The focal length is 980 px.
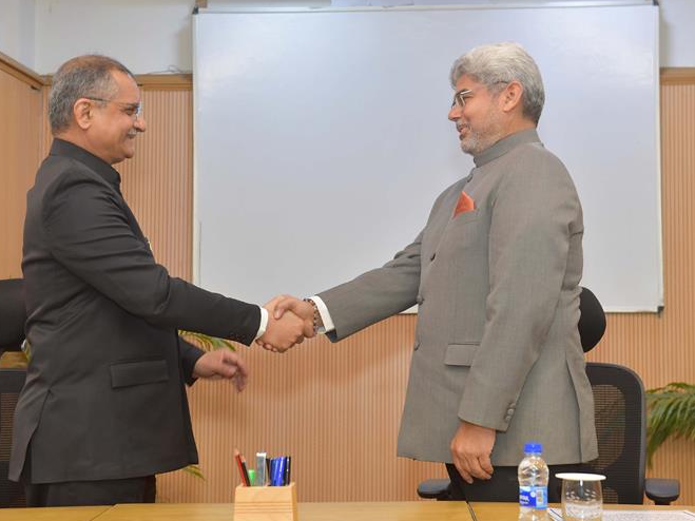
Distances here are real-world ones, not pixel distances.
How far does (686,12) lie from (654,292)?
4.10 feet

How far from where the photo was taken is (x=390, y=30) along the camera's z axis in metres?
4.27

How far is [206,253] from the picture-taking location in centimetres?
426

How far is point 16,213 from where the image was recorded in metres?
4.17

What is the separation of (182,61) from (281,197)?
2.59 ft

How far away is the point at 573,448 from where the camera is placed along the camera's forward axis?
228cm

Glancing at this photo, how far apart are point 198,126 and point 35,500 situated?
225cm

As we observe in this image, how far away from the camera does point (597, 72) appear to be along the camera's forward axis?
4.22m

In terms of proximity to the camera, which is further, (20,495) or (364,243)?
(364,243)

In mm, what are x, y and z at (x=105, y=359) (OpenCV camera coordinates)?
(-572, 234, 2317)

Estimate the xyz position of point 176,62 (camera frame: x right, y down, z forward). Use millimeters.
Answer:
(-774, -896, 4423)

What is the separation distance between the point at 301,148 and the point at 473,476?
90.4 inches

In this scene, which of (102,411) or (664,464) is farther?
(664,464)

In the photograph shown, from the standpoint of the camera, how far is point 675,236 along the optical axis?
14.0 feet

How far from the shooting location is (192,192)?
4362 millimetres

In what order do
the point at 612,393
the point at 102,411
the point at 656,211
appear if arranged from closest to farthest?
1. the point at 102,411
2. the point at 612,393
3. the point at 656,211

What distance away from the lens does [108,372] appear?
2305 mm

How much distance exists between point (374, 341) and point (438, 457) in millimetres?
1970

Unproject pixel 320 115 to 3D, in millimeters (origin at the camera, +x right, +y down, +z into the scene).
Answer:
(-120, -634, 4284)

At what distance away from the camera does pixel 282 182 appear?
169 inches

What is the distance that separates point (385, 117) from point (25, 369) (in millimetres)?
2145

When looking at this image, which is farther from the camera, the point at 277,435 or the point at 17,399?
the point at 277,435

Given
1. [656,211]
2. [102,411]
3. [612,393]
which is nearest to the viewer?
[102,411]
